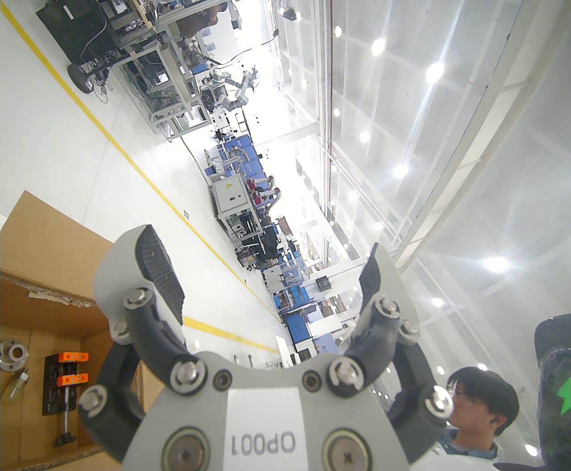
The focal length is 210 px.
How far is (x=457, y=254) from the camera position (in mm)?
6664

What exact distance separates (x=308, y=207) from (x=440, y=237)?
15.838ft

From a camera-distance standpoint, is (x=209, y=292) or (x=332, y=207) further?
(x=332, y=207)

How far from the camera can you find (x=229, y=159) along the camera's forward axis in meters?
6.491

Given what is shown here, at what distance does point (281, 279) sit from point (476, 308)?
664.3 centimetres

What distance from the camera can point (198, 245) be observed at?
10.748 ft

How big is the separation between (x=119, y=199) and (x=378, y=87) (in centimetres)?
750.0

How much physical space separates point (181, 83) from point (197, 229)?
2081 mm

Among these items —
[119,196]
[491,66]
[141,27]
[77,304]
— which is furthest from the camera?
[491,66]

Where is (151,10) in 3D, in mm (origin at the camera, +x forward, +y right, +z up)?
(1985, -1240, 2298)

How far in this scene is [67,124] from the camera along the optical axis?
4.816 ft

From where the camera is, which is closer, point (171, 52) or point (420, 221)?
point (171, 52)

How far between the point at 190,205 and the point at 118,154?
1.580 metres

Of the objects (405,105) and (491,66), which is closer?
(491,66)

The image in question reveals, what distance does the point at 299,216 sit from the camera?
29.904 ft

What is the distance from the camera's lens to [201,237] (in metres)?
3.527

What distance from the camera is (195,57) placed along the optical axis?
324.6 centimetres

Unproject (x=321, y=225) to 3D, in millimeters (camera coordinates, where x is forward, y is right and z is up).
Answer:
(9257, 2186, 306)

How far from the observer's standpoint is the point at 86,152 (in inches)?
63.04

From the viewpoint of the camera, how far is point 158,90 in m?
3.244

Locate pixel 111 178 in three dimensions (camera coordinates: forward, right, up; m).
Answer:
(1.806, -1.396, 0.472)

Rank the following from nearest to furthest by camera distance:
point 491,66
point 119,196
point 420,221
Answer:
point 119,196
point 491,66
point 420,221

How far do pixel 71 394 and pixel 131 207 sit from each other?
190.9 centimetres
